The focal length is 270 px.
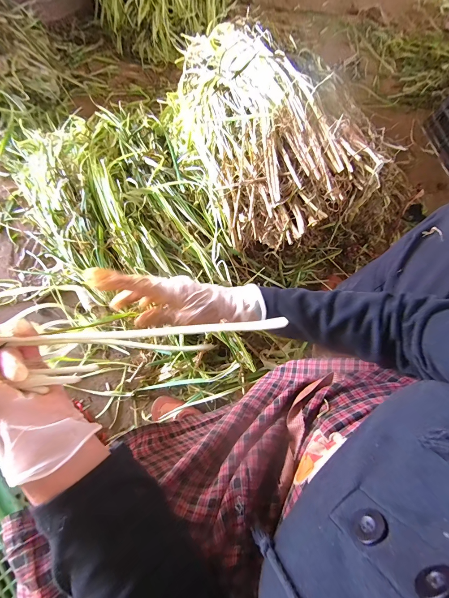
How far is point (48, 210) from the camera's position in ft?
2.245

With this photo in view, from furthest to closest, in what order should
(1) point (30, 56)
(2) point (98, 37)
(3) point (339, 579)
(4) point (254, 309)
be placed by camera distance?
(2) point (98, 37), (1) point (30, 56), (4) point (254, 309), (3) point (339, 579)

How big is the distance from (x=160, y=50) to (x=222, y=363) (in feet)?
3.972

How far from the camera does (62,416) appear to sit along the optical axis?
0.228 m

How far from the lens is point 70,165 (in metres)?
0.713

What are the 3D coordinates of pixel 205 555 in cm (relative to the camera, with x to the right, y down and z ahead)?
(-1.9, 25.8, 27.6)

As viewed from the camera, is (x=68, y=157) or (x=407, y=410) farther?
(x=68, y=157)

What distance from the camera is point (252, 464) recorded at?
0.337 meters

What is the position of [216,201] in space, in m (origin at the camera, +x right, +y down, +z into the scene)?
(-0.021, -0.253, 0.709)

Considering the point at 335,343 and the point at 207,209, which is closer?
the point at 335,343

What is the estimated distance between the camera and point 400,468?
20.2 cm

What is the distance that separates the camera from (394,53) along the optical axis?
1.172m

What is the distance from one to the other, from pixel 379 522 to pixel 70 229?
2.448ft

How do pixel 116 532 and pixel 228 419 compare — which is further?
pixel 228 419

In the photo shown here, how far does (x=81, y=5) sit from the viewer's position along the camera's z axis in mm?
1080

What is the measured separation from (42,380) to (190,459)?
0.643 ft

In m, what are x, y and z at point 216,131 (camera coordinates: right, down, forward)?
(-0.020, -0.404, 0.662)

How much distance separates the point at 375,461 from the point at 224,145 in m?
0.665

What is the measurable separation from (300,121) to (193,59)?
1.302 feet

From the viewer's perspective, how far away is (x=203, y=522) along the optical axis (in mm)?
292

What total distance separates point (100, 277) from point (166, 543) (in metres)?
0.264

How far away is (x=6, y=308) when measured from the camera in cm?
72.6

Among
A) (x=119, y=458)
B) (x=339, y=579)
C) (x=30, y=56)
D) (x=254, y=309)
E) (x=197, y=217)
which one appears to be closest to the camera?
(x=339, y=579)
